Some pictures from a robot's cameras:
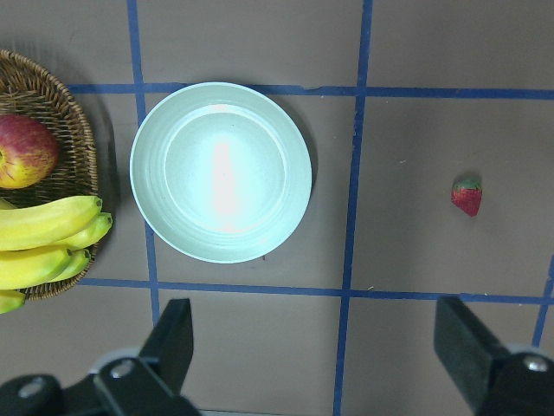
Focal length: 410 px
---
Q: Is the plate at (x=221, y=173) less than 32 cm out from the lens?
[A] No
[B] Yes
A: [A] No
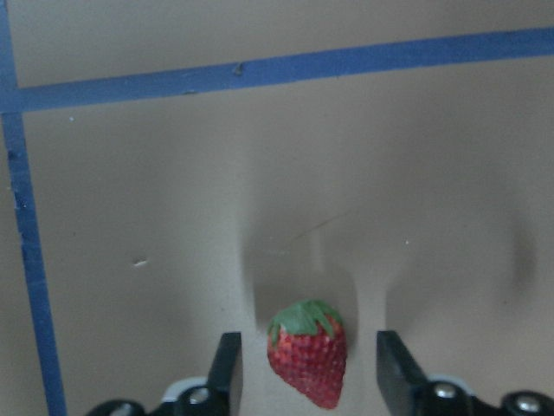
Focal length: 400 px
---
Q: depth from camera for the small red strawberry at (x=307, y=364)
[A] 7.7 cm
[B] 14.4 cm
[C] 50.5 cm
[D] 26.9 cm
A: [B] 14.4 cm
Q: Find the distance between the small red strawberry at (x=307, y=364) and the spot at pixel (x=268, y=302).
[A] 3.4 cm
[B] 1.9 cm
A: [A] 3.4 cm
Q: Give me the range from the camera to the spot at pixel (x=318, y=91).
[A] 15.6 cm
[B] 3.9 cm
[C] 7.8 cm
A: [A] 15.6 cm
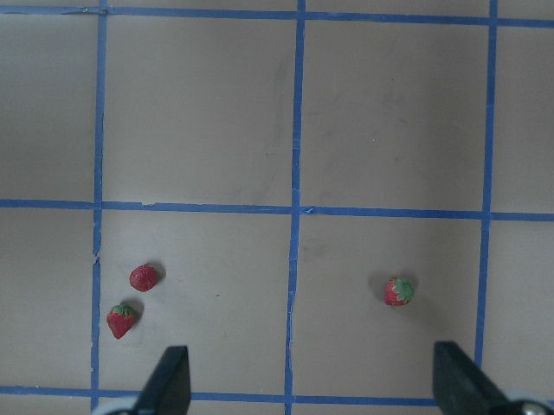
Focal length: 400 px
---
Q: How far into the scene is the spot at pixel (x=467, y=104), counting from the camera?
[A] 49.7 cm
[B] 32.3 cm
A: [A] 49.7 cm
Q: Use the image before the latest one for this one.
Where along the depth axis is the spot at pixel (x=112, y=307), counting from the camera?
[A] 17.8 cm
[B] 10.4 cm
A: [A] 17.8 cm
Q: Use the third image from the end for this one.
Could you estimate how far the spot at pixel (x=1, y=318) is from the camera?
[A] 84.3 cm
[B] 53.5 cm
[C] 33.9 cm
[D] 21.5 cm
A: [B] 53.5 cm
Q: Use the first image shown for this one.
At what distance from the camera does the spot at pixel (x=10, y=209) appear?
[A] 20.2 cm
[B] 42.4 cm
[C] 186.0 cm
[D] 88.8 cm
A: [B] 42.4 cm
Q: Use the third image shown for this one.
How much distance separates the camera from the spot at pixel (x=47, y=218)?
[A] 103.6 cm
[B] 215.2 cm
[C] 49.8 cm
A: [C] 49.8 cm
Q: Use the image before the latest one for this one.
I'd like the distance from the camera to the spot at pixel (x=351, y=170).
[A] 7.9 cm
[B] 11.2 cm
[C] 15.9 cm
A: [C] 15.9 cm
